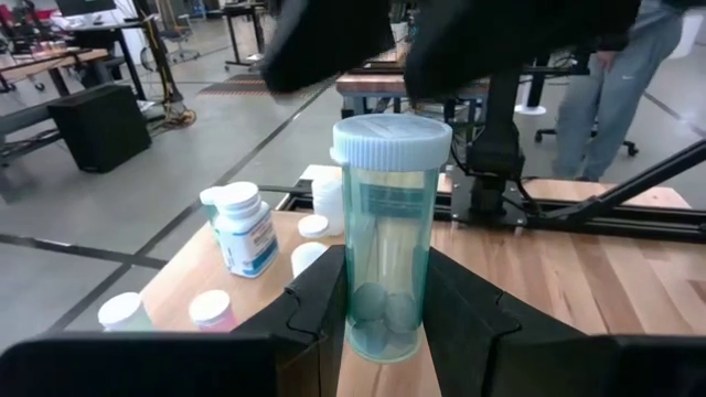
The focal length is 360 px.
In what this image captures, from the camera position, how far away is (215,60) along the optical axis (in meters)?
5.582

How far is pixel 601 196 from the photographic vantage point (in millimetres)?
571

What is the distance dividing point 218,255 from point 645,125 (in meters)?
3.643

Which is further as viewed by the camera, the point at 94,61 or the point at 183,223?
the point at 94,61

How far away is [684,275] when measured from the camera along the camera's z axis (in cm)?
50.6

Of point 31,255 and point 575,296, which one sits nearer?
point 575,296

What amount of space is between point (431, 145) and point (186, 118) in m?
4.126

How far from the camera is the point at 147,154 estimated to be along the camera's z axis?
10.181 ft

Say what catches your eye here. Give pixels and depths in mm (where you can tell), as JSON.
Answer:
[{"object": "clear green-tinted medicine bottle", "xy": [385, 238]}, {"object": "blue label", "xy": [244, 229], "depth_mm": 323}]

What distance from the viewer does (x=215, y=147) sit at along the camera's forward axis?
3150 millimetres

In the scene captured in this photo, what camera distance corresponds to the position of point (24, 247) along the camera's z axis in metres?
2.057

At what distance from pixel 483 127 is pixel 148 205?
240.1cm

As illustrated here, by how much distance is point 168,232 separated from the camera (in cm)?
210.1

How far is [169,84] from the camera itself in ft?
13.248

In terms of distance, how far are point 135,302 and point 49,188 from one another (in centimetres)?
326.0

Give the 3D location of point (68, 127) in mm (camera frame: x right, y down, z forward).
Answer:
(-2190, -567, 2703)

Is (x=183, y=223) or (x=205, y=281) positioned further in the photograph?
(x=183, y=223)

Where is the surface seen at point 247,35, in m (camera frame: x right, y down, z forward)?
(-1.684, -2.597, 5.567)
